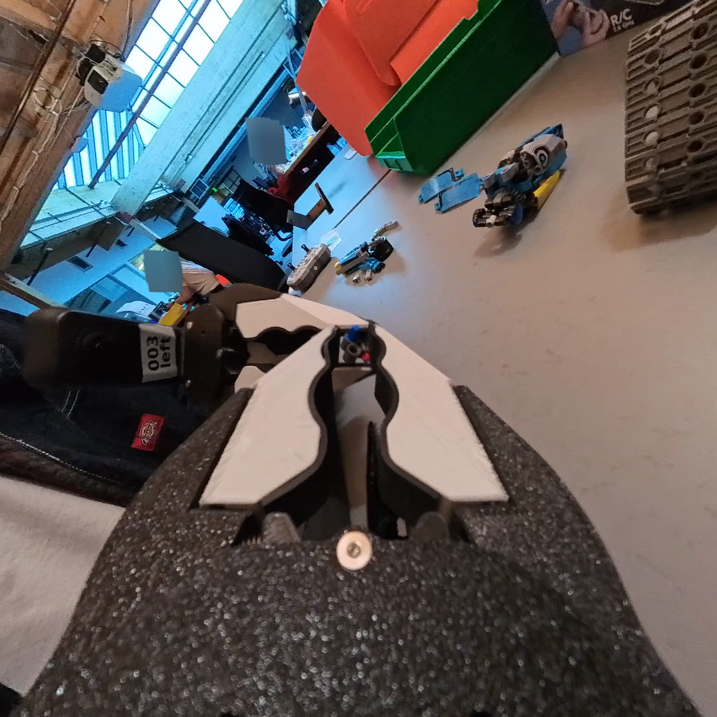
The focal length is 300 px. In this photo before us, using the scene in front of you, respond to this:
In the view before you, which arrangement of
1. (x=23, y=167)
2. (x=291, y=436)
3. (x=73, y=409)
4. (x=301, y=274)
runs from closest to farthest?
(x=291, y=436) < (x=73, y=409) < (x=301, y=274) < (x=23, y=167)

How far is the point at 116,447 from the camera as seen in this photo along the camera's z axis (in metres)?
0.306

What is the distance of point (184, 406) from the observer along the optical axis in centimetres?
35.7

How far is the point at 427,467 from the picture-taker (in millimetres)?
70

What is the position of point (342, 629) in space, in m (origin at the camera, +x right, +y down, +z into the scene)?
(-0.002, 0.039, 0.043)

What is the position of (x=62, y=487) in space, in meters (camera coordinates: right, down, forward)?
(-0.245, 0.107, 0.250)

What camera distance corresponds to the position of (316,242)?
0.782m

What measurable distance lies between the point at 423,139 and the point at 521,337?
408 mm

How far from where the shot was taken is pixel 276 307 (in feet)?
0.607

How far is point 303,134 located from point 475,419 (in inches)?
157.97

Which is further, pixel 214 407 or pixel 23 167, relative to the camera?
pixel 23 167

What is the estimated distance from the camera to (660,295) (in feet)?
0.528

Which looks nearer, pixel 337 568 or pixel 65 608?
pixel 337 568

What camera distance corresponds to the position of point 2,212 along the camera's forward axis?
390.1 cm

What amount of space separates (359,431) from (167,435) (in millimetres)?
223

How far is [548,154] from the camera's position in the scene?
255 mm

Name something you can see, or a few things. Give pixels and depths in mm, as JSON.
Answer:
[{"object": "grey track", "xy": [671, 116], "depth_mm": 154}]
